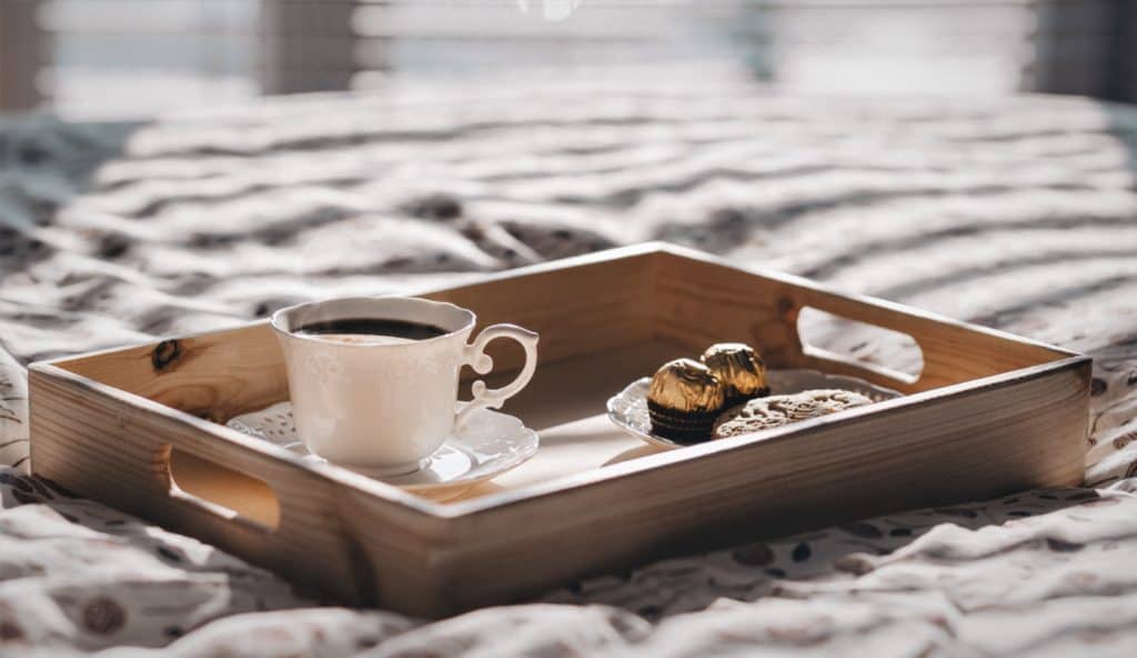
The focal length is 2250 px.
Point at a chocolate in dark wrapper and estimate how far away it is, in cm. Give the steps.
Pixel: (684, 401)
Edge pixels: (680, 440), (690, 359)
Span in pixels = √((690 - 680)² + (440 - 359)²) = 82 px
Real span ≈ 4.0 cm
Distance = focal length · real span / span in pixels = 2250 · 4.0 / 82 = 109.8 cm
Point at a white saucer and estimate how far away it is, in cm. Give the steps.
Pixel: (441, 468)
Edge pixels: (228, 425), (530, 457)
Span in pixels = √((530 - 228)² + (457 - 425)²) = 304 px
Real span ≈ 14.0 cm
Distance = focal length · real span / span in pixels = 2250 · 14.0 / 304 = 103.6 cm
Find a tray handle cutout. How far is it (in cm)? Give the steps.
Pixel: (859, 345)
Edge pixels: (797, 325), (924, 367)
Span in pixels = √((924 - 797)² + (367 - 325)²) = 134 px
Real span ≈ 7.7 cm
Distance = focal length · real span / span in pixels = 2250 · 7.7 / 134 = 129.3 cm
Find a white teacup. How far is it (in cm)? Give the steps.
Pixel: (388, 379)
Edge pixels: (290, 386), (535, 366)
Span in pixels = √((535 - 290)² + (386 - 366)²) = 246 px
Real span ≈ 10.9 cm
Distance = focal length · real span / span in pixels = 2250 · 10.9 / 246 = 99.7 cm
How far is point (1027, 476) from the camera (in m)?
1.04
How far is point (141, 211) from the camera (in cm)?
156.0
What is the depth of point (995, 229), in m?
1.56
